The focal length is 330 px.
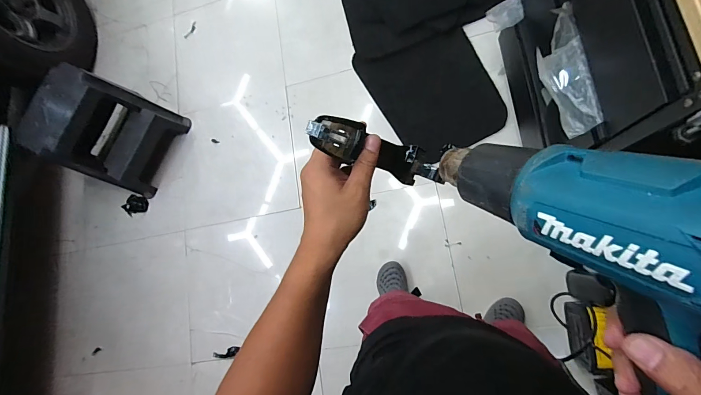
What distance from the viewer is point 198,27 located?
5.407ft

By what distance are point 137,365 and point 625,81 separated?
6.702 feet

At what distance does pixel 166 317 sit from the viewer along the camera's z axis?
1502mm

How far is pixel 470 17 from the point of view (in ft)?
4.554

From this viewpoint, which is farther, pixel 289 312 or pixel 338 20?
pixel 338 20

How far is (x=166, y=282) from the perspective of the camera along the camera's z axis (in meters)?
1.536

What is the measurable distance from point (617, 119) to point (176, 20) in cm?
189.1

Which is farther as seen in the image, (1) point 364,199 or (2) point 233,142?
(2) point 233,142

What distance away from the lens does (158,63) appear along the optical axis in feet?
5.417

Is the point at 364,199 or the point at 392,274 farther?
the point at 392,274

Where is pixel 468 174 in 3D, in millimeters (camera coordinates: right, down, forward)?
(98, -19, 269)

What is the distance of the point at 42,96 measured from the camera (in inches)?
50.62

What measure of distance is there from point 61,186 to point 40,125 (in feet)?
1.294

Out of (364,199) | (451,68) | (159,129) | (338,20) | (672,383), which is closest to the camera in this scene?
(672,383)

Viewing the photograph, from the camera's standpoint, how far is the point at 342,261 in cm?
137.1

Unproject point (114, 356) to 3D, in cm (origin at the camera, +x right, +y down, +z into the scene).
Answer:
(-109.3, 73.8, 151.7)

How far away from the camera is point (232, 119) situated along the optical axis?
4.964 feet

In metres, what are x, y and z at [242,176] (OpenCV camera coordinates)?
(-0.504, -0.100, 1.524)

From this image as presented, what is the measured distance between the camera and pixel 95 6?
1.712 m

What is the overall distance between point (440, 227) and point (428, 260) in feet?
0.448

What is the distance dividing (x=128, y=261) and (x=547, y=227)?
1.840 m

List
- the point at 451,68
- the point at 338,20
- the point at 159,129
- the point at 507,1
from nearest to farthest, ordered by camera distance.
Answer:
the point at 507,1 < the point at 451,68 < the point at 159,129 < the point at 338,20

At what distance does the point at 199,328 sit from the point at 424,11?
168.5 centimetres
